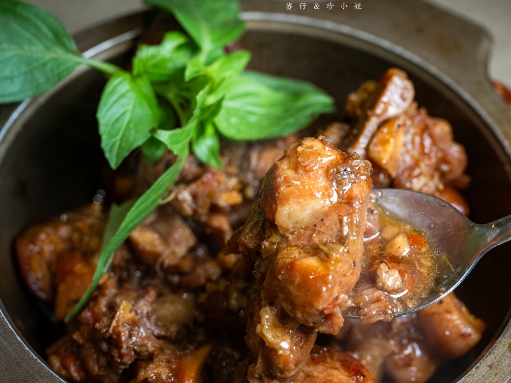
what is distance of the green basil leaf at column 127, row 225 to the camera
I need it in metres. roughly 0.273 metres
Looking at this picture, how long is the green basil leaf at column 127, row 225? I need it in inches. roughly 2.9 inches
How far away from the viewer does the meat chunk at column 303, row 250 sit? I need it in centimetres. roughly 22.3 centimetres
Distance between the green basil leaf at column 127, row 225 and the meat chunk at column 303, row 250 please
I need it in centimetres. roughly 7.9 centimetres
